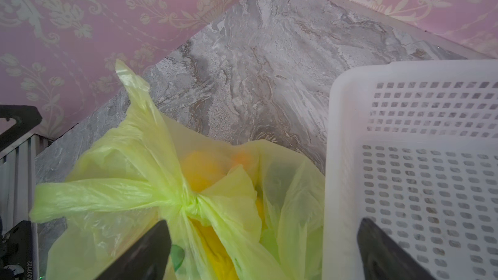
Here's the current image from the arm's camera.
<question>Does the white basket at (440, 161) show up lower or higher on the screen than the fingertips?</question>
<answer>Higher.</answer>
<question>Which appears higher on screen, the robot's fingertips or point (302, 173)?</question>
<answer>Point (302, 173).</answer>
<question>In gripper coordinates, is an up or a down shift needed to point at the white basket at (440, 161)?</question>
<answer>Down.</answer>
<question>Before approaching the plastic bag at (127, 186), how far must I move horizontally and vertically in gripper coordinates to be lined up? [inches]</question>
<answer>3.8 inches to the left, then 0.9 inches down.</answer>
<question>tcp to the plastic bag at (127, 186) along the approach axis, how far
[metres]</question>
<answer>0.050 metres.</answer>
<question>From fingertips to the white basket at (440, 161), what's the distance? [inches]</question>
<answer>10.9 inches.</answer>
